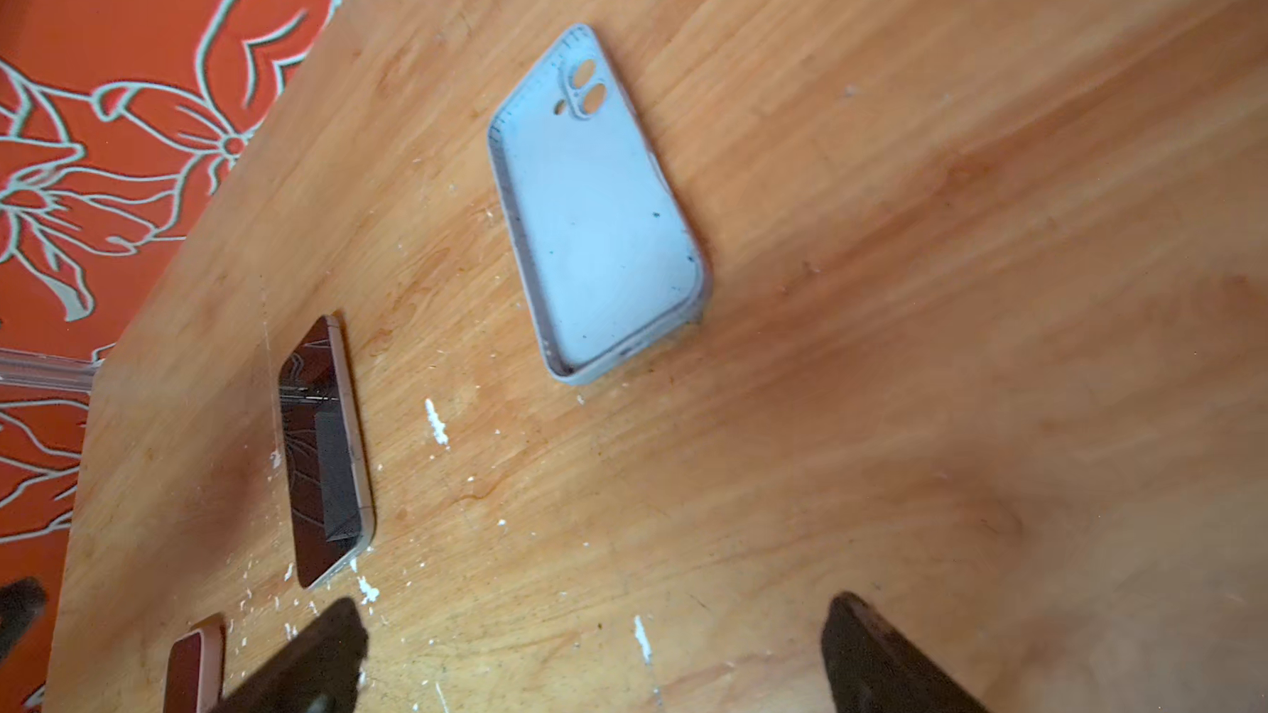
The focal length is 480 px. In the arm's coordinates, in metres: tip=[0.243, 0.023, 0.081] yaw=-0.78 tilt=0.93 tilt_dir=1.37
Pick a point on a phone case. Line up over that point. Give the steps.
Phone case: pixel (609, 255)
Going straight down, the gripper lands at: (723, 570)
Offset right in the picture ≈ -0.039 m
Offset up in the picture ≈ 0.111 m
Picture right, in the arm's axes = (cos(yaw), sin(yaw)) = (cos(-0.78), sin(-0.78)) = (0.711, -0.703)
Picture up, in the arm's axes = (-sin(yaw), cos(yaw)) = (0.703, 0.711)
Move = offset right × picture right + offset up × picture up = -0.039 × (0.711, -0.703) + 0.111 × (0.703, 0.711) = (0.050, 0.106) m
New position = tip + move = (0.243, 0.023) + (0.050, 0.106) = (0.293, 0.129) m
Length of the move = √(0.050² + 0.106²) = 0.117 m
Lined up before moving (within 0.02 m)? 0.117 ≥ 0.02, so no
